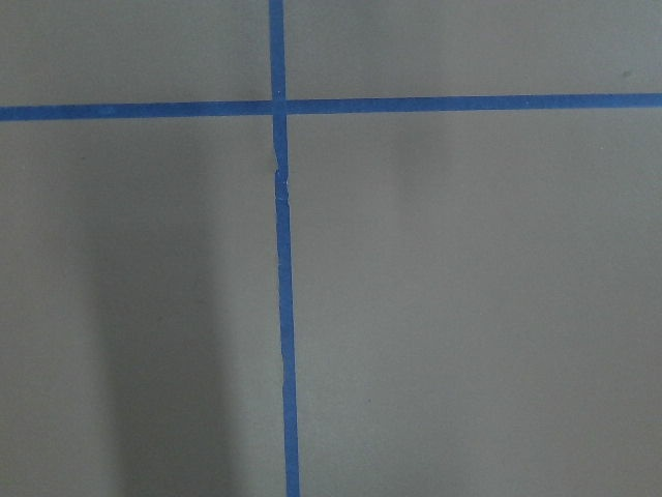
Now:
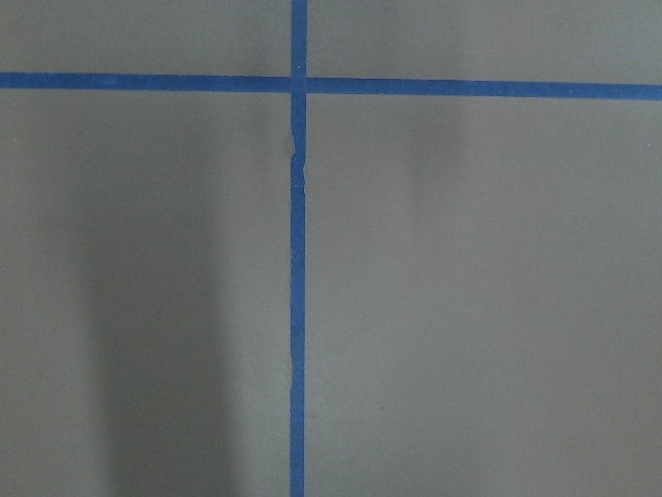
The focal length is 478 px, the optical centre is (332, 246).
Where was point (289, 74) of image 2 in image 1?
[270, 98]
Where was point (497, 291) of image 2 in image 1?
[469, 288]
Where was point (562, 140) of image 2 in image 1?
[522, 147]
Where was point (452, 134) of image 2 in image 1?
[421, 146]
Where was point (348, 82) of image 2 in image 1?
[324, 103]
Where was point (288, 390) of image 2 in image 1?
[280, 388]
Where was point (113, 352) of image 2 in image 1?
[118, 358]
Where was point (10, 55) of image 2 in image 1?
[18, 91]
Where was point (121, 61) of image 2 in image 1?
[118, 92]
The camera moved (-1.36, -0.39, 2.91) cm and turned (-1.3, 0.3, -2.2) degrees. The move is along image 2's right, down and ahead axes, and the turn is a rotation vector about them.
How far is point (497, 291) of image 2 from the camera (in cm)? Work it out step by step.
Same point in image 1: (469, 288)
Lens distortion: small
Without the rotation = (469, 288) rotated by (1.3, -0.3, 2.2) degrees = (465, 282)
Shift in x = 465 - 497 = -32 px
Pixels from centre = 465 - 332 = 133 px
Depth = (focal length × move right - pixels from centre × move ahead) / shift = (478 × (-1.36) - 133 × 2.91) / (-32) = (-650.08 - 387.03) / (-32) = -1037.11 / (-32) = 32.4 cm
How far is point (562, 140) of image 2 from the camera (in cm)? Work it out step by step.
Same point in image 1: (522, 147)
Lens distortion: small
Without the rotation = (522, 147) rotated by (1.3, -0.3, 2.2) degrees = (524, 143)
Shift in x = 524 - 562 = -38 px
Pixels from centre = 524 - 332 = 192 px
Depth = (focal length × move right - pixels from centre × move ahead) / shift = (478 × (-1.36) - 192 × 2.91) / (-38) = (-650.08 - 558.72) / (-38) = -1208.8 / (-38) = 31.8 cm
